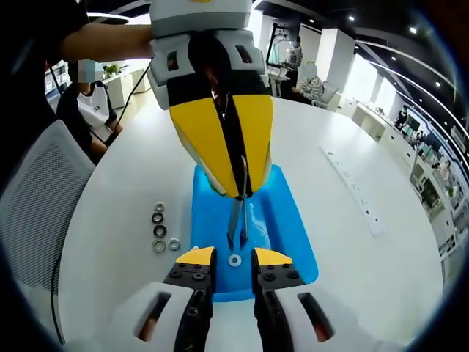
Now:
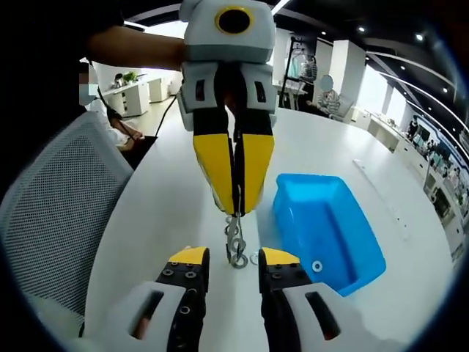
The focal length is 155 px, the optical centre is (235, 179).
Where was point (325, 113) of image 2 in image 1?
[308, 98]
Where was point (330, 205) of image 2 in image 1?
[269, 195]
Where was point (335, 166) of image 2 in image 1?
[292, 151]
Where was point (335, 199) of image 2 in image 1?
[272, 188]
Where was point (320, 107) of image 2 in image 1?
[304, 92]
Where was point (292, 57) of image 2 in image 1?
[273, 43]
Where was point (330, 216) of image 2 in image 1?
[266, 207]
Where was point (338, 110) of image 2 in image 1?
[322, 96]
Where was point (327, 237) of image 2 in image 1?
[256, 230]
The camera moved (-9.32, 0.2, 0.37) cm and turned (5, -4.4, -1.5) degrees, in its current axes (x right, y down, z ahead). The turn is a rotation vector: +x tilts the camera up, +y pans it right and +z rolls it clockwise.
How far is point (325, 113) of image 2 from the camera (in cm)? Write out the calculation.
In image 1: (308, 98)
Lens distortion: too large to triangulate
Estimated depth ~ 176.6 cm
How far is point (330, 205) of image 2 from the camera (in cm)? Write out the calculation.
In image 1: (269, 195)
Lens distortion: too large to triangulate
Estimated depth ~ 22.5 cm
